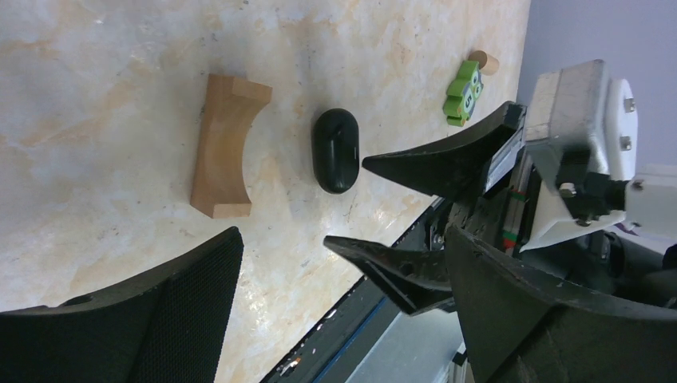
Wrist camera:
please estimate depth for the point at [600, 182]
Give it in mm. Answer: 120
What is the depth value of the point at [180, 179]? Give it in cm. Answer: 19.0
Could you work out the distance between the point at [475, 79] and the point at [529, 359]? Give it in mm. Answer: 401
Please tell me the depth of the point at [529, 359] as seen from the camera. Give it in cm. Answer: 8.2
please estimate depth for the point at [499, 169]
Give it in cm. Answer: 20.7
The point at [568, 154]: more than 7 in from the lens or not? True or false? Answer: False
